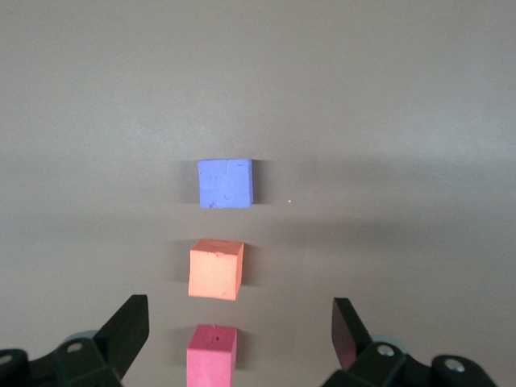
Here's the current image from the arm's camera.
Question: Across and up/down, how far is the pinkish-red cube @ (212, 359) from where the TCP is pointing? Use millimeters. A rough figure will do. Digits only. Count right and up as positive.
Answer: -54, -174

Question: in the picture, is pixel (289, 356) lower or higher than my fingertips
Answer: lower

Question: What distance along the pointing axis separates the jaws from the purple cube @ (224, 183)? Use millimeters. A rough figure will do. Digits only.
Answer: 217

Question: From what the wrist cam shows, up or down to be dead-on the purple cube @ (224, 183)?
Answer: up

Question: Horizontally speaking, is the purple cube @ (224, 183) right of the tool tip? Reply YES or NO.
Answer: NO

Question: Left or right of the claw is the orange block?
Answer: left

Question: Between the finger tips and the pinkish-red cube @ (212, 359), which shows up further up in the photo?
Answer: the finger tips

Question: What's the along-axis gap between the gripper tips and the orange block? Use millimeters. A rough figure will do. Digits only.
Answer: 222

